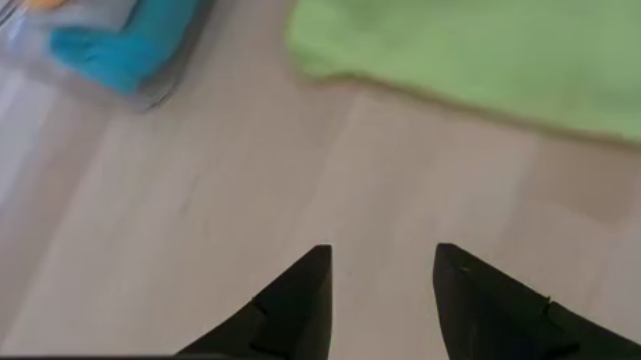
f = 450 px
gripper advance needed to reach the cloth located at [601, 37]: 13.3 cm
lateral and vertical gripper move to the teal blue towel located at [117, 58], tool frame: Left: 13.0 cm / up: 4.2 cm
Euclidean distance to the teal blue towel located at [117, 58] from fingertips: 20.5 cm
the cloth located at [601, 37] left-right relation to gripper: Right
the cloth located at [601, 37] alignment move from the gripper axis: Right: 11.7 cm / up: 5.3 cm
